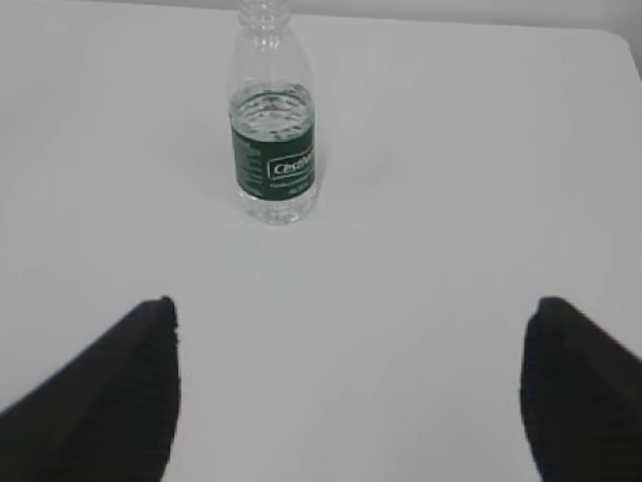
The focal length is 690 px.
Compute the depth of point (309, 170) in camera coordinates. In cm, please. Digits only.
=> 49.4
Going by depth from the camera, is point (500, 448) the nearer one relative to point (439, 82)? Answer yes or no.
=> yes
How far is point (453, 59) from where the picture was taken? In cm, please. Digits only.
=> 67.1
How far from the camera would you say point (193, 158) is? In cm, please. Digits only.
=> 57.1
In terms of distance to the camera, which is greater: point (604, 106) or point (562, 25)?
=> point (562, 25)
